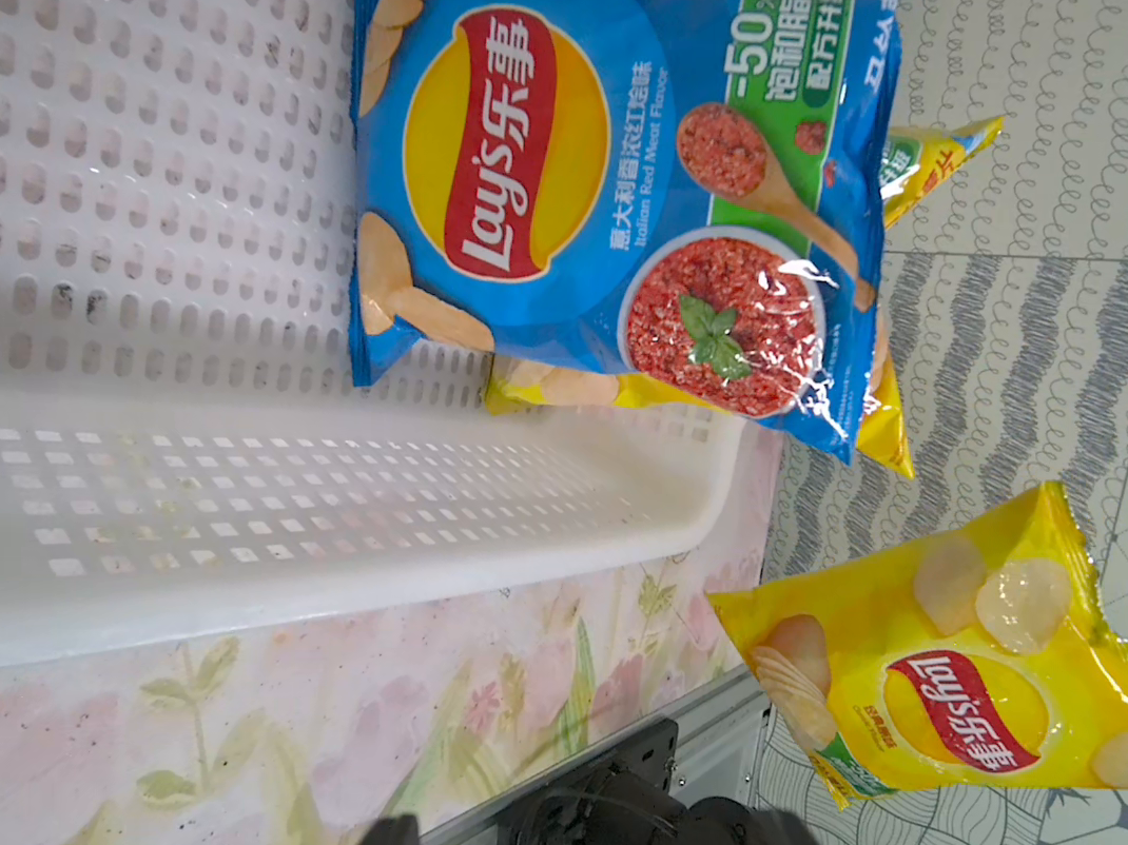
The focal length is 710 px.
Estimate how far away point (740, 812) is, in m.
0.445
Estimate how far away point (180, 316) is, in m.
0.254
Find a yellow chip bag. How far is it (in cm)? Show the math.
Position in the image: (939, 662)
Edge pixels: (797, 742), (1117, 636)
Size in pixels = sqrt((1117 - 797)^2 + (742 - 636)^2) = 337 px
Real size ≈ 15.6 cm
Depth = focal length * real size / size in pixels = 710 * 15.6 / 337 = 32.9 cm
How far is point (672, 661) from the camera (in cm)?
59.4
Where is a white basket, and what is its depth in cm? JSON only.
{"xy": [12, 135], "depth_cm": 21.0}
